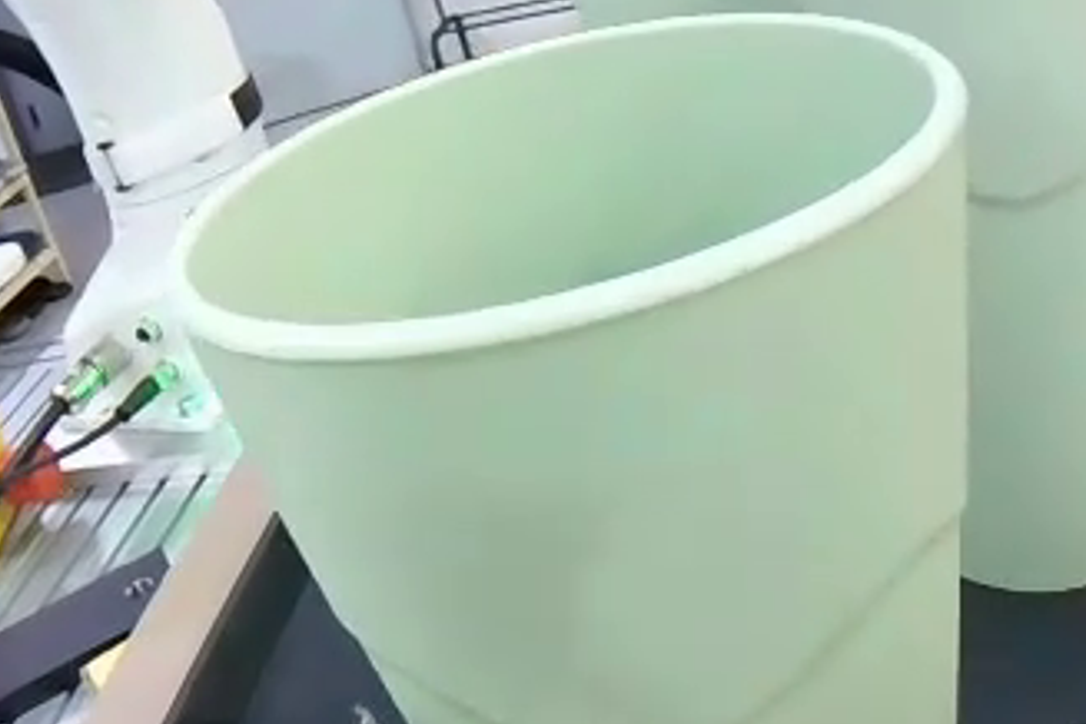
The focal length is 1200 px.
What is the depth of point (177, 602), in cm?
33.5
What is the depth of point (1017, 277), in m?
0.23
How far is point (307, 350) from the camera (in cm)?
9.2
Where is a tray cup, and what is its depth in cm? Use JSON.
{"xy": [579, 337], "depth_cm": 8.8}
